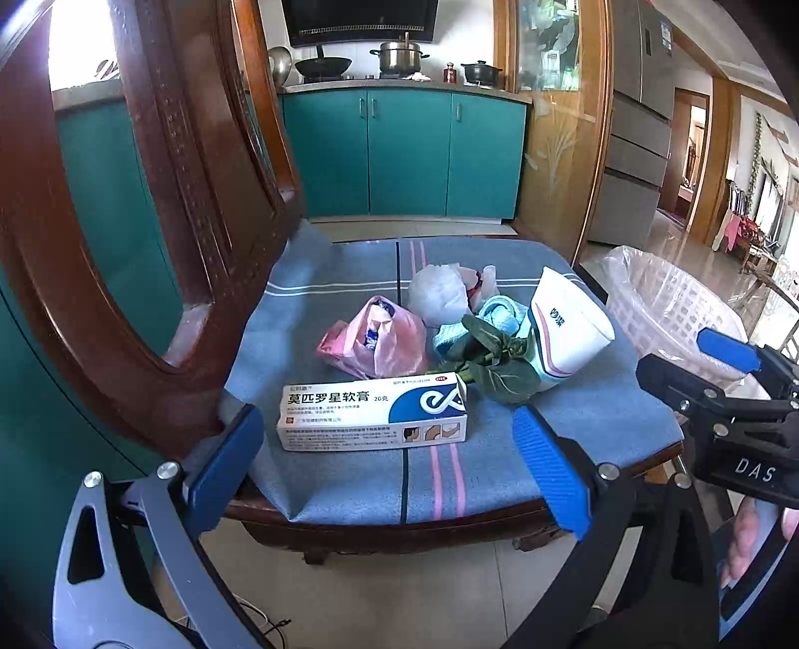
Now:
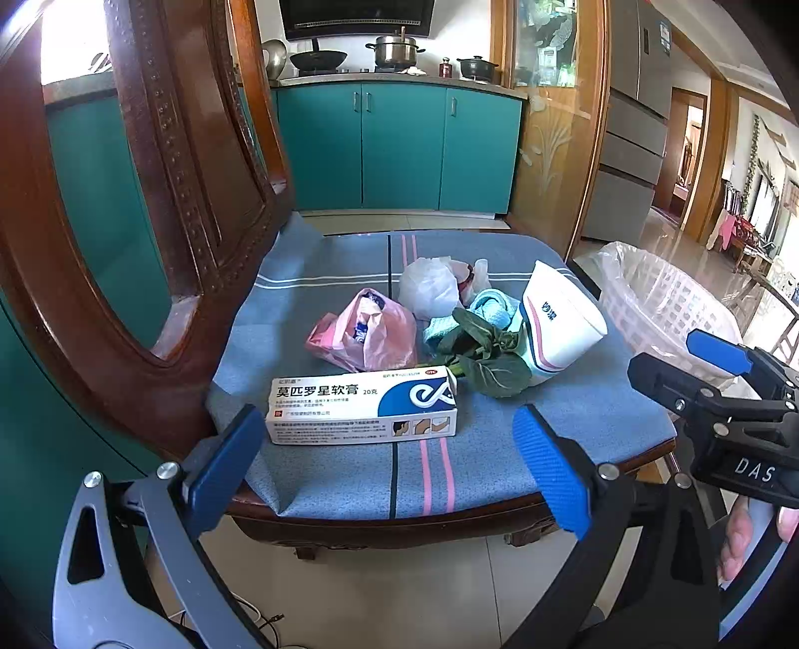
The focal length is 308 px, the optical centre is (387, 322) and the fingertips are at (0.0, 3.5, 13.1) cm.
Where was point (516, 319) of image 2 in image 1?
[525, 325]
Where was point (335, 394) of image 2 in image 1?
[346, 401]
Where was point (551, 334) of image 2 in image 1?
[559, 340]
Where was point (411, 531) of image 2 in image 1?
[420, 536]
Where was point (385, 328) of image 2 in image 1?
[395, 335]
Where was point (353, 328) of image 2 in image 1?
[363, 336]
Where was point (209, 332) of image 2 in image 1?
[221, 340]
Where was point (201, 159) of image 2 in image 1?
[210, 167]
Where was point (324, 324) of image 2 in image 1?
[335, 331]
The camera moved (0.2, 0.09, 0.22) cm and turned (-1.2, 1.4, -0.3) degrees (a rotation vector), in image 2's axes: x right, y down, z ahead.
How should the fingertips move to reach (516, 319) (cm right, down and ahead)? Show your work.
In image 1: (525, 325)
Lens distortion: small
Corrected for the turn = (525, 325) rotated by (1.2, -1.4, 0.3) degrees = (516, 319)
Shift in x = 516 − 516 = 0 px, too small to triangulate
Depth ≈ 24.5 cm
Right of the camera ≈ 11.0 cm
Down from the camera ≈ -0.2 cm
Offset = (right, down, depth) − fingertips = (11.0, -0.2, 24.5) − (0.0, 3.5, 13.1) = (11.0, -3.7, 11.4) cm
Between the fingers? no
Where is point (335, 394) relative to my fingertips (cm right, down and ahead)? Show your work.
In image 1: (346, 401)
Lens distortion: small
Corrected for the turn = (346, 401) rotated by (1.2, -1.4, 0.3) degrees = (338, 394)
Shift in x = 338 − 335 = 3 px, too small to triangulate
Depth ≈ 21.2 cm
Right of the camera ≈ -3.7 cm
Down from the camera ≈ 5.2 cm
Offset = (right, down, depth) − fingertips = (-3.7, 5.2, 21.2) − (0.0, 3.5, 13.1) = (-3.7, 1.7, 8.1) cm
Between the fingers? no
